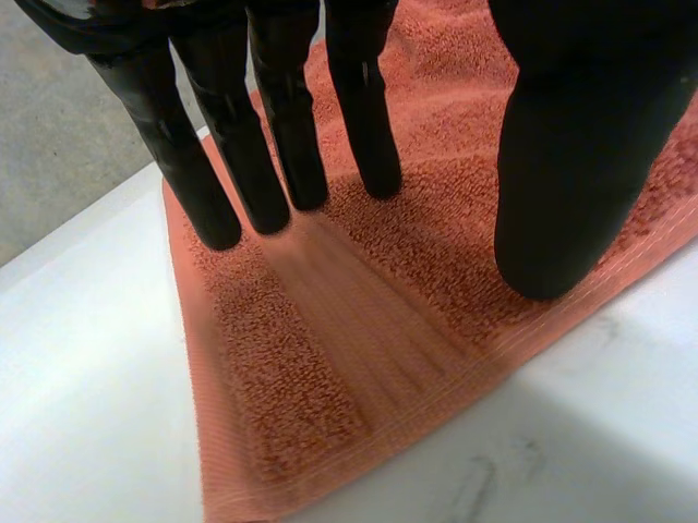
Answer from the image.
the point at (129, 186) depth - 19.4 inches
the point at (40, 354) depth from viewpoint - 9.1 inches
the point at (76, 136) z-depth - 19.9 inches
